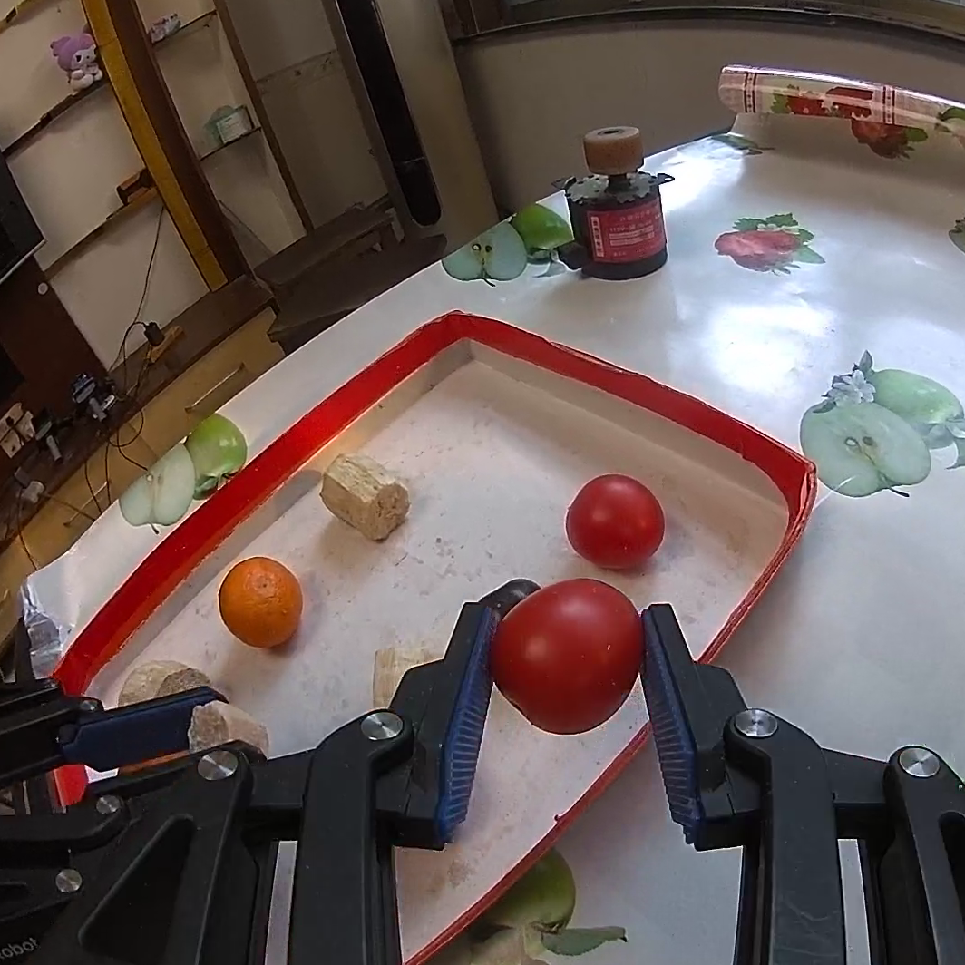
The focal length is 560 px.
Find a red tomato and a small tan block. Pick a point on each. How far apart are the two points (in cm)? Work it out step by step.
Red tomato: pixel (566, 651), depth ≈ 10.4 cm
Small tan block: pixel (219, 725), depth ≈ 12.6 cm
Gap across the image ≈ 10.6 cm
Depth gap = 12.6 - 10.4 = 2.2 cm
Total distance = √(gap across the image² + depth gap²) = √(10.6² + 2.2²) = 10.8 cm
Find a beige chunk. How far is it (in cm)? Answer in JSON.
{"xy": [365, 495], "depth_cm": 21.1}
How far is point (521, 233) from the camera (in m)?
0.355
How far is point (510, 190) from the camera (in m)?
1.966
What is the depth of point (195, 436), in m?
0.275
